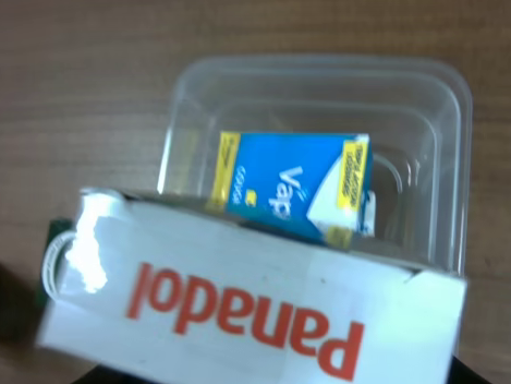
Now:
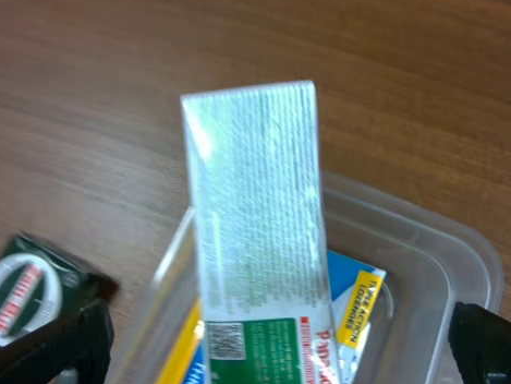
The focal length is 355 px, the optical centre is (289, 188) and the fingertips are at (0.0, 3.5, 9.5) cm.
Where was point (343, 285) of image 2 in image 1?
[331, 158]
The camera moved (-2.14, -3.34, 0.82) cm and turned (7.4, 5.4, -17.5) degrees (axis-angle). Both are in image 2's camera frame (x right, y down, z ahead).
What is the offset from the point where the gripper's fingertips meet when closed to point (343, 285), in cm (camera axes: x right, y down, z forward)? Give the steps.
Same point in image 1: (331, 158)
Lens distortion: small
Without the rotation = (331, 158) rotated by (-7.4, -5.4, 17.5) degrees = (298, 212)
Parallax in y = 212 - 285 = -73 px
Pixels from centre = 212 - 188 = 24 px
Depth = (focal length * move down - pixels from centre * move ahead) / parallax = (355 * (-3.34) - 24 * 0.82) / (-73) = (-1185.7 - 19.68) / (-73) = -1205.38 / (-73) = 16.5 cm
Right of the camera = (x - centre x) * depth / focal length = (343 - 289) * 16.5 / 355 = 2.5 cm
Down from the camera = (y - centre y) * depth / focal length = (285 - 188) * 16.5 / 355 = 4.5 cm
Offset = (right, down, depth) - fingertips = (2.5, 4.5, 16.5) - (0.0, 3.5, 9.5) = (2.5, 1.0, 7.0) cm
Between the fingers? no
